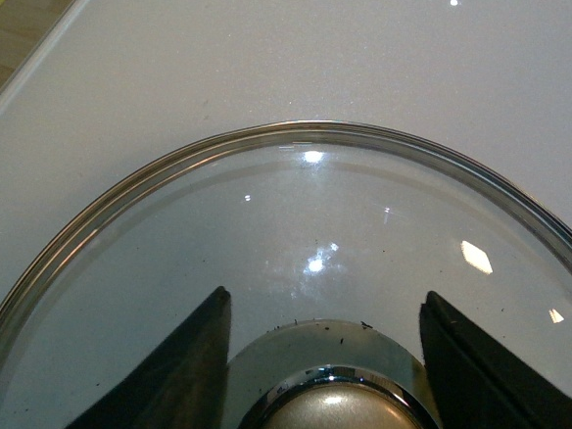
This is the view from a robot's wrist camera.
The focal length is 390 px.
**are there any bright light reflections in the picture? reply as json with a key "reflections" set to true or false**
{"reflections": true}

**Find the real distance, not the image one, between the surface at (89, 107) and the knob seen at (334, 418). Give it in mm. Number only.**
190

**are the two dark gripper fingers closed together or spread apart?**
they're spread apart, with a gap between them.

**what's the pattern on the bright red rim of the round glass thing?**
the rim isn't red, it's a plain shiny silvery metal with no pattern.

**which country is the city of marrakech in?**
marrakech is in morocco.

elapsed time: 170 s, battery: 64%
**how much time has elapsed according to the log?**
170 s

